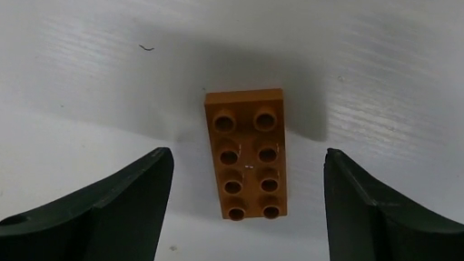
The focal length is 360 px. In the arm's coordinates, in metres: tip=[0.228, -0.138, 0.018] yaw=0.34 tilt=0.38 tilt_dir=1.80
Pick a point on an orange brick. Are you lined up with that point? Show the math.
Orange brick: at (246, 165)
Going straight down, the gripper lands at: (238, 156)
Offset right in the image: about 0.003 m
Offset up in the image: about -0.006 m
Image right, in the arm's axes = (cos(yaw), sin(yaw)) = (cos(0.34), sin(0.34)) = (0.943, 0.333)
Image up, in the arm's axes = (-sin(yaw), cos(yaw)) = (-0.333, 0.943)
Move = offset right * image right + offset up * image up = 0.003 * (0.943, 0.333) + (-0.006) * (-0.333, 0.943) = (0.005, -0.005) m
New position = tip + move = (0.228, -0.138) + (0.005, -0.005) = (0.233, -0.143) m
Distance to move = sqrt(0.005^2 + (-0.005)^2) = 0.007 m
Lined up (within 0.02 m)? 0.007 < 0.02, so yes
